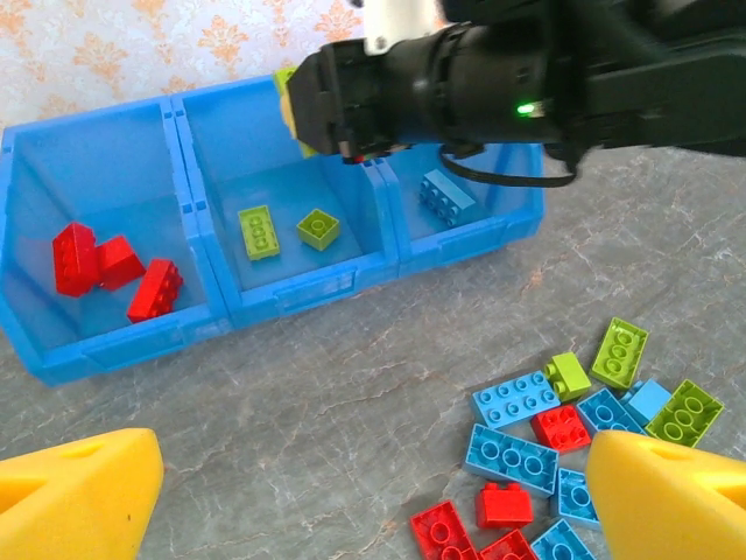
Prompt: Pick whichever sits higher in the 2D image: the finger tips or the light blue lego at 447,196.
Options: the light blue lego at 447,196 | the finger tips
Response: the light blue lego at 447,196

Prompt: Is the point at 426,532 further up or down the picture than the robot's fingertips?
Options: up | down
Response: down

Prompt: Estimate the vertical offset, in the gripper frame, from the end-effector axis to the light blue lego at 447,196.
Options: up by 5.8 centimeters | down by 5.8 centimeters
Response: down by 5.8 centimeters

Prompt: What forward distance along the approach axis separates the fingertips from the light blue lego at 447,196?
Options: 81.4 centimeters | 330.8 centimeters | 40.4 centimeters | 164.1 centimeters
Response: 40.4 centimeters

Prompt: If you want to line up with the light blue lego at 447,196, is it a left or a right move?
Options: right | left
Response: right

